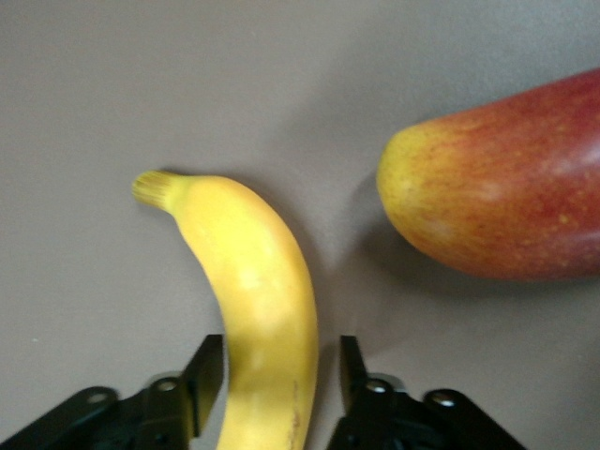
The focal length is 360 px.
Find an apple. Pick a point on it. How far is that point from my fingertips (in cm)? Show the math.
Where the fingertips would meet: pixel (280, 366), depth ≈ 16.4 cm
Apple: pixel (488, 187), depth ≈ 10.7 cm
Ahead = object depth - fingertip depth = 10.7 - 16.4 = -5.7 cm
Right of the fingertips ≈ 6.5 cm
Down from the fingertips ≈ -7.5 cm
Total distance = √(ahead² + right² + down²) = √((-5.7)² + 6.5² + (-7.5)²) = 11.4 cm
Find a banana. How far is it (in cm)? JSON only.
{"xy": [248, 253], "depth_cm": 14.1}
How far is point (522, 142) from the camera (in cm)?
10.4
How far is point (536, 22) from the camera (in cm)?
14.9
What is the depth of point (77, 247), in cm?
19.4
